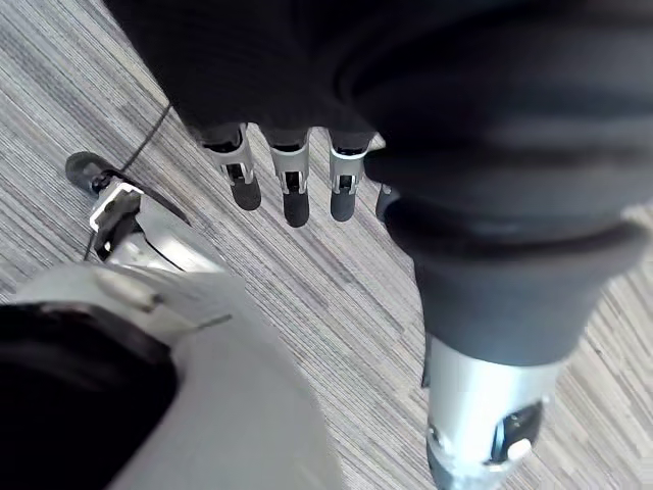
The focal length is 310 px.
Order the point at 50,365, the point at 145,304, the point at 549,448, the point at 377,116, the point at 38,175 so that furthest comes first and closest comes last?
the point at 549,448 → the point at 38,175 → the point at 145,304 → the point at 50,365 → the point at 377,116

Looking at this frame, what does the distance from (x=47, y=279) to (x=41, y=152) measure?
0.428m

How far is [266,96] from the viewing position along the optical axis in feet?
0.270

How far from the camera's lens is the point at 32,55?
0.477 metres

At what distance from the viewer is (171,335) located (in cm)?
15.3

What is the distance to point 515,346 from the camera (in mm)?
71

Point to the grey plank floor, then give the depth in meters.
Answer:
(337, 296), 0.652 meters

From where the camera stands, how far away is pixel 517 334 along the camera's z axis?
2.73 inches

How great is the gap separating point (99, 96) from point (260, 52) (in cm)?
61.5

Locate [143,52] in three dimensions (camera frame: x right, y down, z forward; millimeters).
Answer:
(-47, -49, 75)

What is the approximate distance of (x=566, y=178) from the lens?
0.163ft

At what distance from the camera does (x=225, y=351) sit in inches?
6.80

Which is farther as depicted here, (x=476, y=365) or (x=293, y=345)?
(x=293, y=345)

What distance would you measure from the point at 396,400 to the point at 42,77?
882 millimetres

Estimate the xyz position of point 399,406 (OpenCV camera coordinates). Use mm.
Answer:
(142, 341, 703)

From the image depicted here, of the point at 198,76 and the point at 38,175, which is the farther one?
the point at 38,175

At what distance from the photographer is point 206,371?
0.149 metres

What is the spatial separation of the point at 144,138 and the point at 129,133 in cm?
2.3
